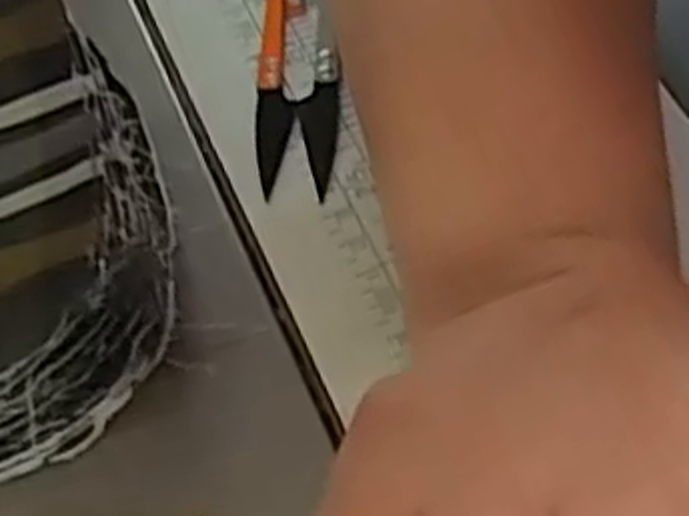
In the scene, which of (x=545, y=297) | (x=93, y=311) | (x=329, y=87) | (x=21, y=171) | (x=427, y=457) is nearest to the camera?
(x=427, y=457)

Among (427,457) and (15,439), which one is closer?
(427,457)

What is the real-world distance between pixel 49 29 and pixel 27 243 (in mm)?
58

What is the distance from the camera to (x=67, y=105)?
0.978 feet

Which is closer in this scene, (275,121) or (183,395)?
(183,395)

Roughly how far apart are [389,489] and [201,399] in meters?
0.118

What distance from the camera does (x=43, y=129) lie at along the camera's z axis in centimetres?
29.7

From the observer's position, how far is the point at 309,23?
0.344 metres

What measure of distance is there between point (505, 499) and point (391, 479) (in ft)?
0.070

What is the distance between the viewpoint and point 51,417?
274mm

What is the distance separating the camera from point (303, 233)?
308mm

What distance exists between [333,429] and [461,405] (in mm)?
98

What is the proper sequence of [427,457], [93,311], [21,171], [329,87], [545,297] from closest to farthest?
[427,457], [545,297], [93,311], [21,171], [329,87]

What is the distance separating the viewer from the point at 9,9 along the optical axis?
0.308 m

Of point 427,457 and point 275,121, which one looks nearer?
point 427,457

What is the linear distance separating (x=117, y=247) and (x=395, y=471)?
105 mm

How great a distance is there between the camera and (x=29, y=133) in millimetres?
298

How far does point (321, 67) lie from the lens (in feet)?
1.078

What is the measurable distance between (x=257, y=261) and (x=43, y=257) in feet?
0.185

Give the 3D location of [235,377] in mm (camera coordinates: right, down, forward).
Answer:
(-26, 29, 297)

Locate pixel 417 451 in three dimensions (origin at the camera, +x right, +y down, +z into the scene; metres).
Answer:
(0.012, 0.030, 0.189)

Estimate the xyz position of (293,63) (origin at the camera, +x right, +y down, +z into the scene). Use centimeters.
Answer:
(-1.4, -5.4, 33.5)

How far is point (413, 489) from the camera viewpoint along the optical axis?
184mm
